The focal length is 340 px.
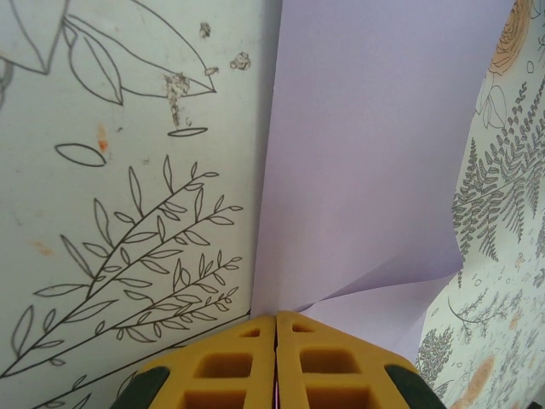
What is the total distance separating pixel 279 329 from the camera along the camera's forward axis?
79 mm

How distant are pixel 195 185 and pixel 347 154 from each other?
44 mm

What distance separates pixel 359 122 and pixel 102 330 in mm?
79

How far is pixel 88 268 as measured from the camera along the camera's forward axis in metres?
0.06

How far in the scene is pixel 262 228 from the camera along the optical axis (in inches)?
3.23

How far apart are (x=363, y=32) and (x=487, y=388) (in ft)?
0.98

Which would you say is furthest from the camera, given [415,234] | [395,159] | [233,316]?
[415,234]

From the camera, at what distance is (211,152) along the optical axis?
0.07 meters

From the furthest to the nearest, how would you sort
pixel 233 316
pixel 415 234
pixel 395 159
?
pixel 415 234 → pixel 395 159 → pixel 233 316

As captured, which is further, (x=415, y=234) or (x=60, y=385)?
(x=415, y=234)

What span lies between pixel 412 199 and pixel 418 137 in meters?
0.02

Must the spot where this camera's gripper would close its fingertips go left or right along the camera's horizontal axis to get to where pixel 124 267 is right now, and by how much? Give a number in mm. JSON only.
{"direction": "left", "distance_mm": 30}

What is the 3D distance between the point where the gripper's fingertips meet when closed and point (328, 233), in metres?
0.03

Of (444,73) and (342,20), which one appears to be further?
(444,73)

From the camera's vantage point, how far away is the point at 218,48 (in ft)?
0.21

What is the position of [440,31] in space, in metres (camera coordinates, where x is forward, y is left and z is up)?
(0.101, -0.052, 0.053)

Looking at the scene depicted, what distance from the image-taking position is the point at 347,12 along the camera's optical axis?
78mm

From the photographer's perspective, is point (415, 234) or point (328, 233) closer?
point (328, 233)

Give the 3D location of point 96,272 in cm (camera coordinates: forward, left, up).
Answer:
(6.2, 3.2, -1.3)

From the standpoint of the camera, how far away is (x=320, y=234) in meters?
0.10

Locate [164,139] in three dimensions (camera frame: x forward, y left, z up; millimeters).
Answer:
(63, 19, 12)

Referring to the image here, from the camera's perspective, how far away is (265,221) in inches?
3.23

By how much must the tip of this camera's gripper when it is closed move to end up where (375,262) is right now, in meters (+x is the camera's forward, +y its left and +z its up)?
(0.022, -0.035, 0.015)

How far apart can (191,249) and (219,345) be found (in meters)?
0.02

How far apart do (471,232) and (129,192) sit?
15.6cm

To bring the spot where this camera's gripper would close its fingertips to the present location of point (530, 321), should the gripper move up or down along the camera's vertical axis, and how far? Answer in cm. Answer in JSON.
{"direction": "down", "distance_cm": 6.5}

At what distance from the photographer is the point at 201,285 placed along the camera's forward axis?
76 mm
